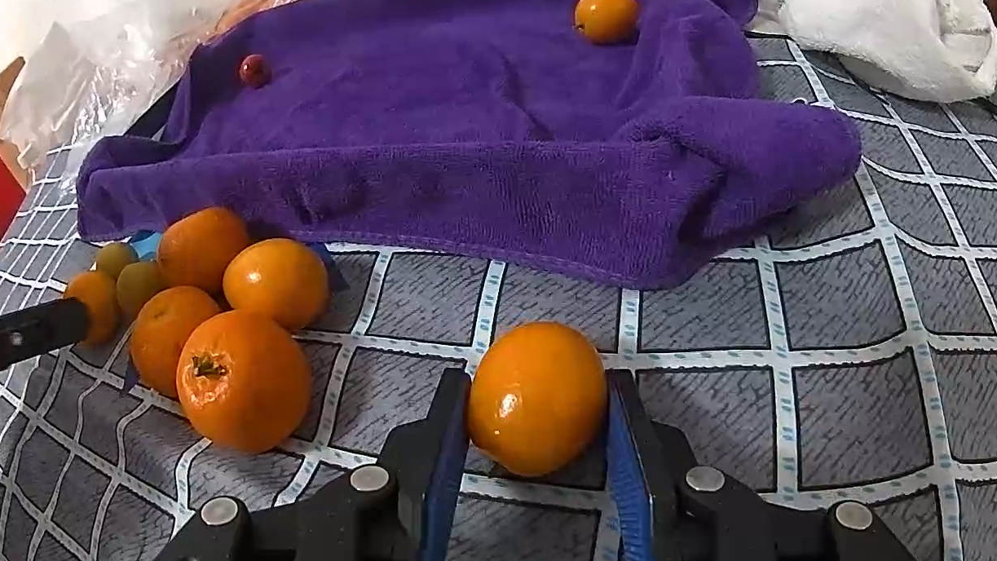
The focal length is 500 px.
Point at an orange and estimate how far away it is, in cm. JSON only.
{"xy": [537, 397], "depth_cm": 10.0}
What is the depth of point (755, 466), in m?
0.10
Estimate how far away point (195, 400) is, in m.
0.11
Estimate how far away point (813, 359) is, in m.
0.12
